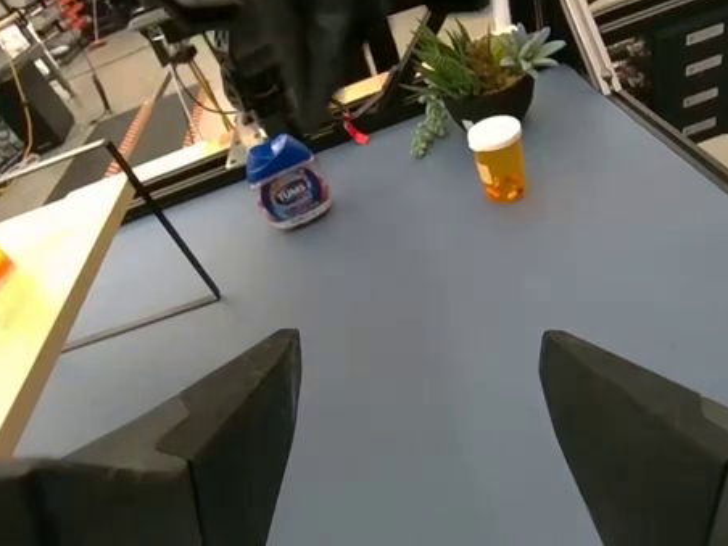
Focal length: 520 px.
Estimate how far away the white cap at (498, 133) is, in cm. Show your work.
Actual size ~ 4.5 cm
Edges: (467, 133), (519, 133)
Size in pixels = 519 - 467 = 52 px
Depth = focal length * actual size / size in pixels = 520 * 4.5 / 52 = 45.0 cm
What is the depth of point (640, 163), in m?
0.455
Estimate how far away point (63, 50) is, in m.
4.082
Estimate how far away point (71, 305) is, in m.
0.310
